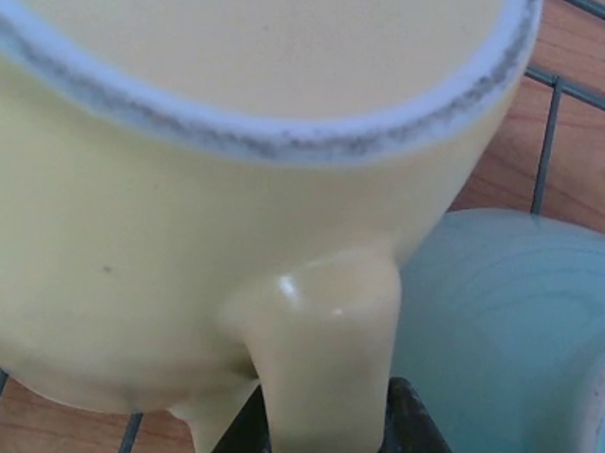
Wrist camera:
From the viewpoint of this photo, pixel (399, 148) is 0.063 metres away.
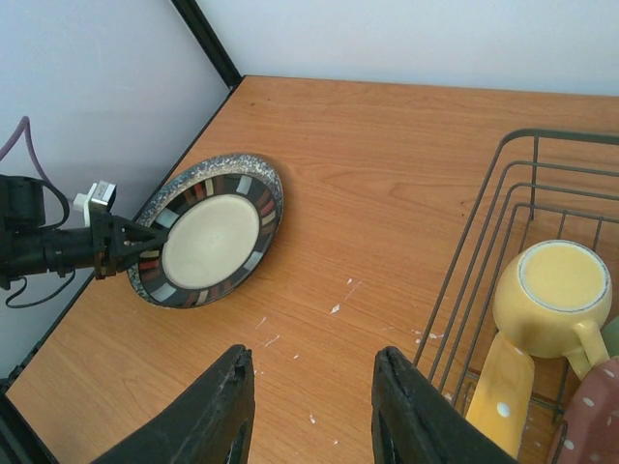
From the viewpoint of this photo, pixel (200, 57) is 0.783 metres away.
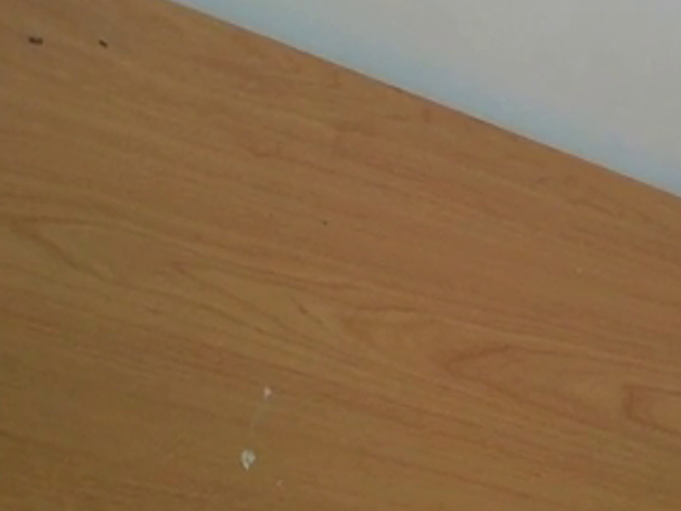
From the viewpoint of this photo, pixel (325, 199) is 0.506 metres away.
